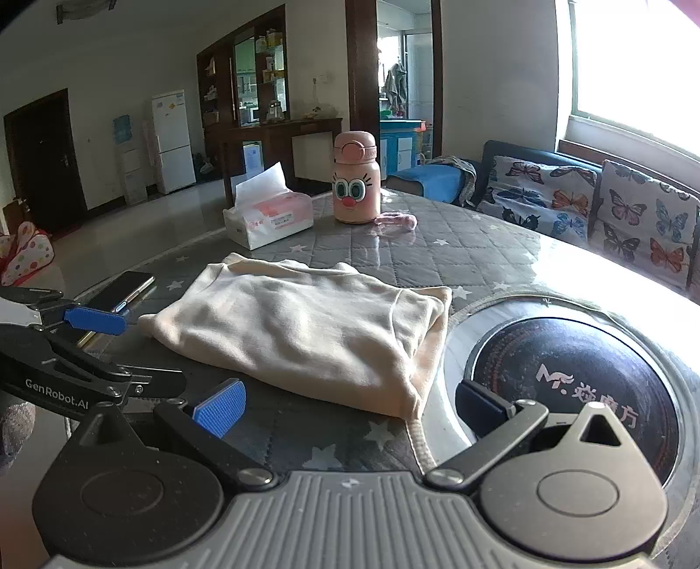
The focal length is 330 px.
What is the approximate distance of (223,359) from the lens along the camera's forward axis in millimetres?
254

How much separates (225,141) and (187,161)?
0.705 metres

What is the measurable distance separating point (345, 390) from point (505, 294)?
237mm

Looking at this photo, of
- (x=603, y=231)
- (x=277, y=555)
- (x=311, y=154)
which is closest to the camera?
(x=277, y=555)

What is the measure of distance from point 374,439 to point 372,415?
0.066 feet

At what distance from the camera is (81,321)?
192 millimetres

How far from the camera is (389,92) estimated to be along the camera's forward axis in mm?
3362

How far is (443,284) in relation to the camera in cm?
37.2

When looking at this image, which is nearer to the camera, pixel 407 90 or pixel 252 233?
pixel 252 233

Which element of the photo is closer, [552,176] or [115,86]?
[552,176]

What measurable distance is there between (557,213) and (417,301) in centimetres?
146.9

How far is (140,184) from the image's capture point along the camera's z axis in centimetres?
364.3

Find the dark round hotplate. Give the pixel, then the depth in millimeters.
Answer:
(573, 389), 229 millimeters

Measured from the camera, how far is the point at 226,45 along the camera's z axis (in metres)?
3.100

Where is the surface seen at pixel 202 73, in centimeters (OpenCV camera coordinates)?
(-217.2, -339.4, 354.0)

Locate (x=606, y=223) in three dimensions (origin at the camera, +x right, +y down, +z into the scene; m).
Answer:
(1.282, -0.403, 1.215)

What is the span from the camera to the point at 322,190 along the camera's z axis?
3.001m

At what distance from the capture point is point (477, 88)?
1.605 metres
